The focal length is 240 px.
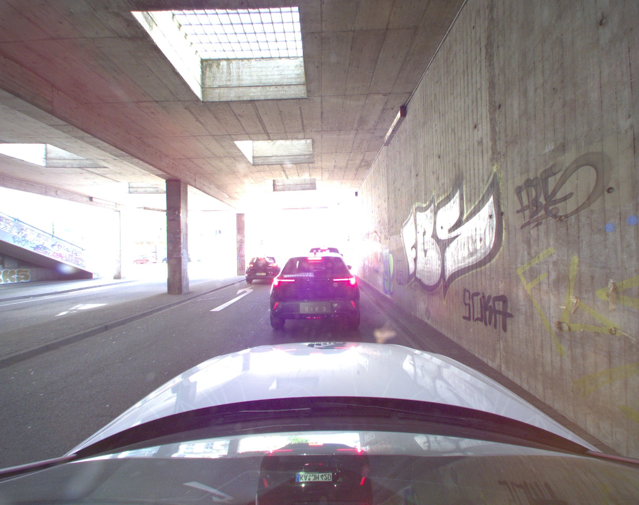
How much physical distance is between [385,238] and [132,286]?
1284cm

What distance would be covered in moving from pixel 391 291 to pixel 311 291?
3.50 metres

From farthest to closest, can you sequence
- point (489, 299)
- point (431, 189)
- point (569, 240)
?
1. point (431, 189)
2. point (489, 299)
3. point (569, 240)

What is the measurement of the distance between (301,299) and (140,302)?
5764 mm

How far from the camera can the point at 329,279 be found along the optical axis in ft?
14.6

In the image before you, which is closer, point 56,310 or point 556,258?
point 556,258

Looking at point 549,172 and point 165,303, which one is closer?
point 549,172

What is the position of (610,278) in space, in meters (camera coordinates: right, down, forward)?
(2.05, 0.19, 1.71)

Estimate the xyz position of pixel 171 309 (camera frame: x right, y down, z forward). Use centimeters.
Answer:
(-420, 158, 660)

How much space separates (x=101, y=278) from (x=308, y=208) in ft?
47.9

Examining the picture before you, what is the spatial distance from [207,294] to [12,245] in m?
11.2

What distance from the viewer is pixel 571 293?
6.51 ft

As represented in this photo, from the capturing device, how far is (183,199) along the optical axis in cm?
876

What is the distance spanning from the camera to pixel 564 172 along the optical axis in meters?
2.01

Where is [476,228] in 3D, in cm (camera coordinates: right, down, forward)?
(202, -29, 317)

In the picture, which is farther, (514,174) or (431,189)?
(431,189)

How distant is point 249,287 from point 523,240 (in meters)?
10.0

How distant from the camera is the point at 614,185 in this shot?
1.68 m

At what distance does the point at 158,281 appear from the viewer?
1444cm

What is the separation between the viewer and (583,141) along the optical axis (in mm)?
1878

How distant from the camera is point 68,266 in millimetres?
14378

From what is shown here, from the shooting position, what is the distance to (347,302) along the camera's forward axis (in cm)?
453

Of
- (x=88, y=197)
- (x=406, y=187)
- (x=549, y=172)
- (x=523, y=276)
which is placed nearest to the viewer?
(x=549, y=172)
